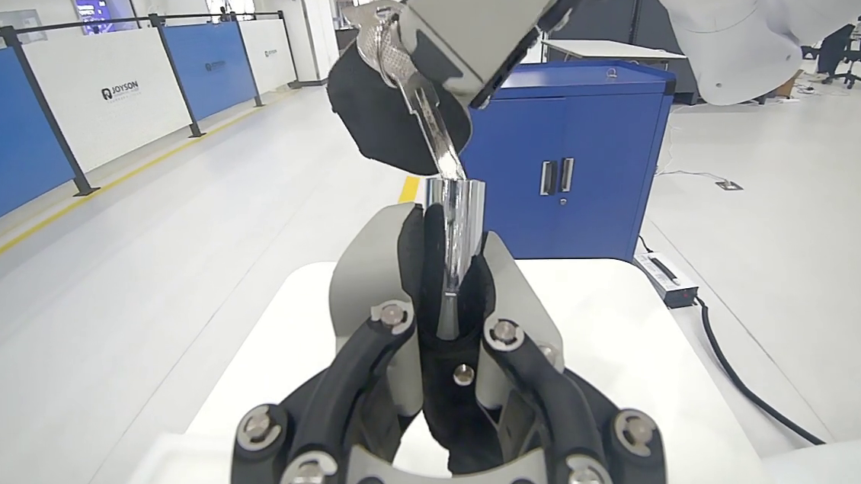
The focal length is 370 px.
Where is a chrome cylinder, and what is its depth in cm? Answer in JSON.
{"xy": [461, 198], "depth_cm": 10.9}
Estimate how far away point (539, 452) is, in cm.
6.6
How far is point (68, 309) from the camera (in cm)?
150.2
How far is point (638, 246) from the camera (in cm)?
166.9
